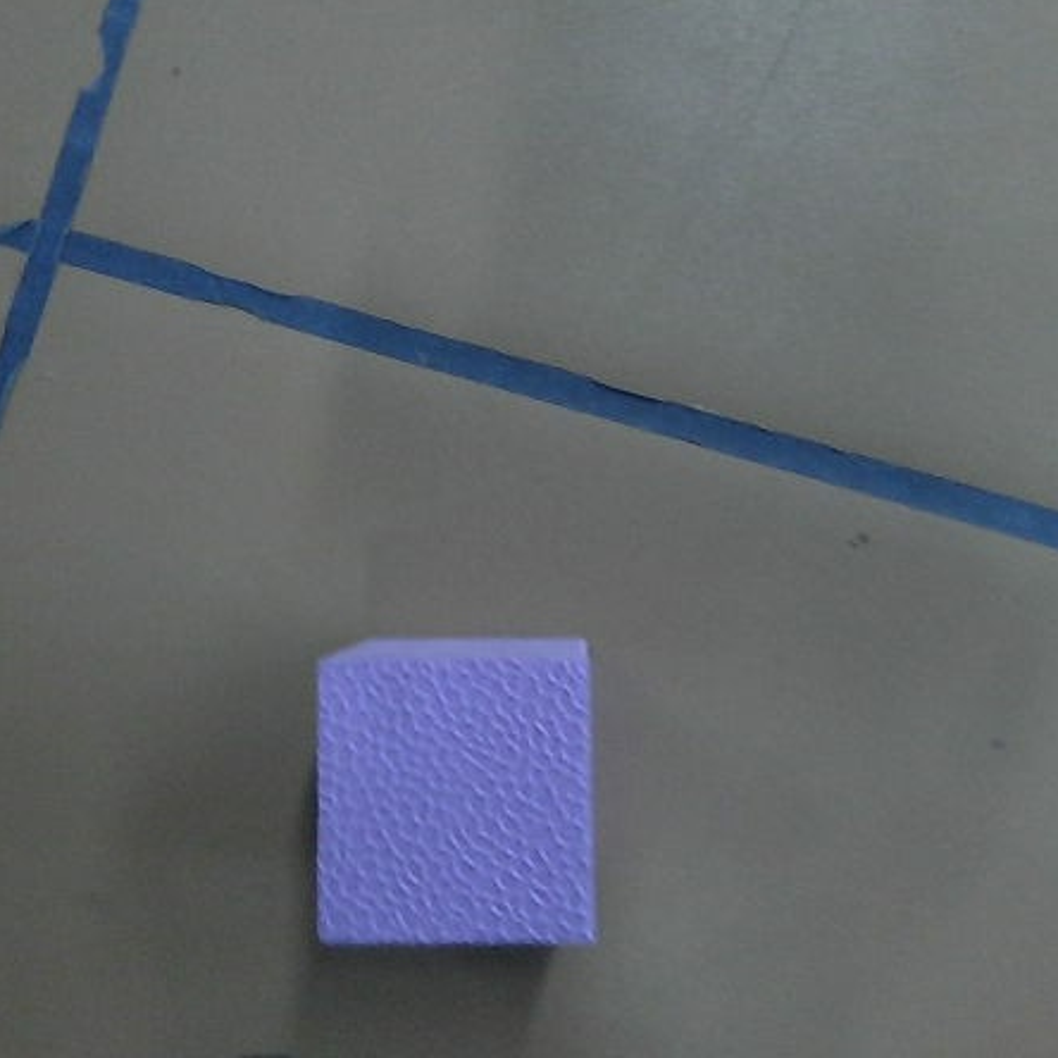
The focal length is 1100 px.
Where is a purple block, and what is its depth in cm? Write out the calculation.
Position in the image: (451, 742)
Edges: (320, 792), (589, 792)
Apparent size = 589 - 320 = 269 px
Physical size ≈ 5.9 cm
Distance = focal length · physical size / apparent size = 1100 · 5.9 / 269 = 24.1 cm
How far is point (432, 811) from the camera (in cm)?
23.9
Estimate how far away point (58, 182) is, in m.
0.31
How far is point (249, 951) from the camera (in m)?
0.30
